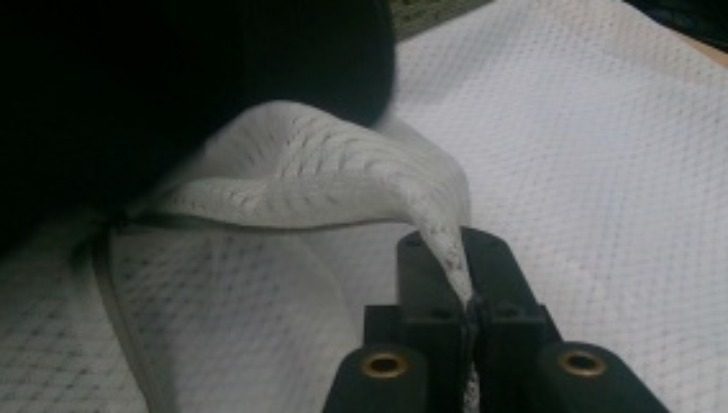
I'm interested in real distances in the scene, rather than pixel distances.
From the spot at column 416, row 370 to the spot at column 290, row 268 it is 15.0 cm.
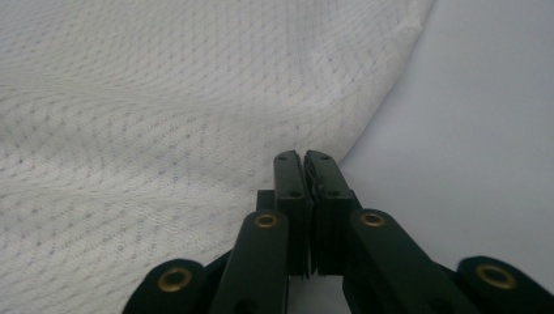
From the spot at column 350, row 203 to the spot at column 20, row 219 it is 11.9 cm.
